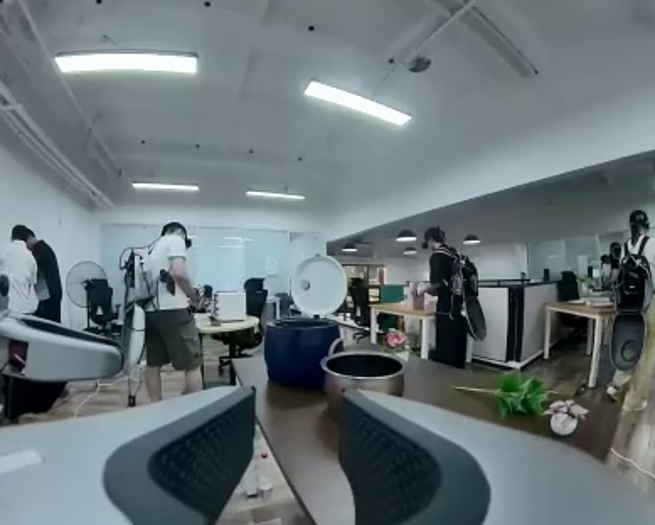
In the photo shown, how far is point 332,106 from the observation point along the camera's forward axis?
3486 mm

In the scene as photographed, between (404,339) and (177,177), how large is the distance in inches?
234.34

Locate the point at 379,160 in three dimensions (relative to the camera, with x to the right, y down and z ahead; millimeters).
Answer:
(1010, -1928, 4651)

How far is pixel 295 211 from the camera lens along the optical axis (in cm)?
642.6

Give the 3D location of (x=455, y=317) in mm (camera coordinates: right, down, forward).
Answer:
(1295, 543, 2431)

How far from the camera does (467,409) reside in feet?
1.971

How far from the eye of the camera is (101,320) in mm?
3629

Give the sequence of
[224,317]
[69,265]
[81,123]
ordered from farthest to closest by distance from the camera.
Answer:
[69,265] > [81,123] > [224,317]

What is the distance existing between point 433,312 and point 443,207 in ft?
5.608

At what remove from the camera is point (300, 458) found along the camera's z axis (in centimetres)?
43.5

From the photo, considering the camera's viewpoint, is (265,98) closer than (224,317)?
No

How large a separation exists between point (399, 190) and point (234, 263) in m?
3.917

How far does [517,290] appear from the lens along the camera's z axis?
2.592 meters

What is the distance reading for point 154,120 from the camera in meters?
3.256

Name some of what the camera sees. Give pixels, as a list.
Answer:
- pot [361, 371]

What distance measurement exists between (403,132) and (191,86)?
3325mm

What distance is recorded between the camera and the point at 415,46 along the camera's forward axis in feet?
7.569

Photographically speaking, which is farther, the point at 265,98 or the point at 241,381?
the point at 265,98
